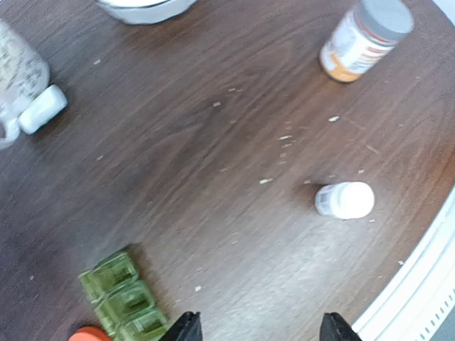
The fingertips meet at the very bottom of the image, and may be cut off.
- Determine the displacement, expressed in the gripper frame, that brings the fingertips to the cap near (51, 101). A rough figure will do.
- The cap near (51, 101) is 21 centimeters left, 8 centimeters up and 16 centimeters forward.
